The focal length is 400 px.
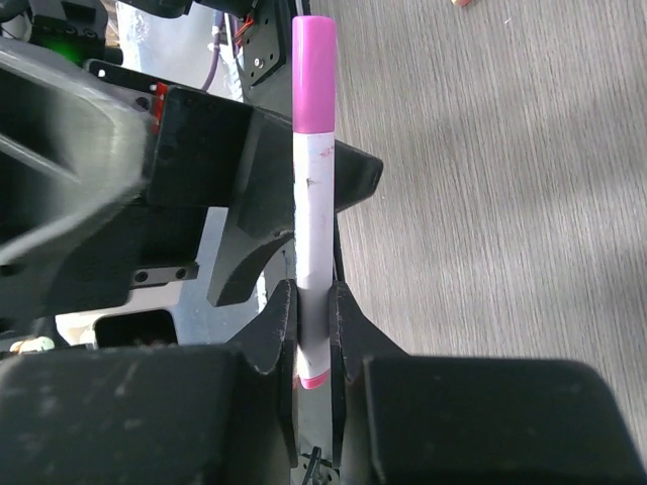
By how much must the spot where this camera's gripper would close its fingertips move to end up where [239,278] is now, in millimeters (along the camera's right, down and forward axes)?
(-39, 0, 45)

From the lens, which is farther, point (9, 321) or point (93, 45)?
point (93, 45)

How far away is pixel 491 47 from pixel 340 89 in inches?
5.53

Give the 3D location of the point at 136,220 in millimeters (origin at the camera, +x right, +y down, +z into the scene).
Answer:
(-79, -9, 165)

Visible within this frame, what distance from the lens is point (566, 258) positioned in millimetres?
222

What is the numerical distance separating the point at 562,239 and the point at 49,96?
0.241m

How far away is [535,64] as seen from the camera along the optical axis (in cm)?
22.8

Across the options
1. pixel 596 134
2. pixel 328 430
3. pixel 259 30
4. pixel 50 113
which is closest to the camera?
pixel 50 113

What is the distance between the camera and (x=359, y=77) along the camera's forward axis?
33.3cm

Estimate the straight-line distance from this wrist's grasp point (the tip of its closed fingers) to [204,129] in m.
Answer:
0.080

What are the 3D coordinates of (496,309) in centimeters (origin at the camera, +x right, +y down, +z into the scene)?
(11.1, 4.4, 25.5)

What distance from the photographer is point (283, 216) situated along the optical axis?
0.161 metres

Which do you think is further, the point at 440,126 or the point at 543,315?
the point at 440,126

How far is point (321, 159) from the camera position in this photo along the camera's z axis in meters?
0.116

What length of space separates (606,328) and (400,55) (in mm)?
229

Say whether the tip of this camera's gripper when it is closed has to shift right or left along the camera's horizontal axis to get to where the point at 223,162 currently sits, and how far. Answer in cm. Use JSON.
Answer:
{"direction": "left", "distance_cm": 4.2}

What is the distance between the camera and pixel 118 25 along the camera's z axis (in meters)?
0.829

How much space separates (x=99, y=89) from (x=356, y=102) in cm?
28.5

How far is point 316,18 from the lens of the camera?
10.5cm

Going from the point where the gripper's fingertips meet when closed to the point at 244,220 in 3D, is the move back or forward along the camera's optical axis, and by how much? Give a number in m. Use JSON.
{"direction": "forward", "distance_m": 0.032}

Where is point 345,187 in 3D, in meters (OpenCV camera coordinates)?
(0.007, -0.019, 0.138)

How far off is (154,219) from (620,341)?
0.242m

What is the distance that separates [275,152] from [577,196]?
0.554 ft

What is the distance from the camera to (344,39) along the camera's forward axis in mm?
344

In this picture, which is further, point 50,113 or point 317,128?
point 317,128

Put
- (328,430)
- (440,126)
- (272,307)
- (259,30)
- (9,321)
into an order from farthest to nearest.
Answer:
(259,30) > (328,430) > (440,126) > (9,321) > (272,307)

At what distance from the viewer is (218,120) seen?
6.52 inches
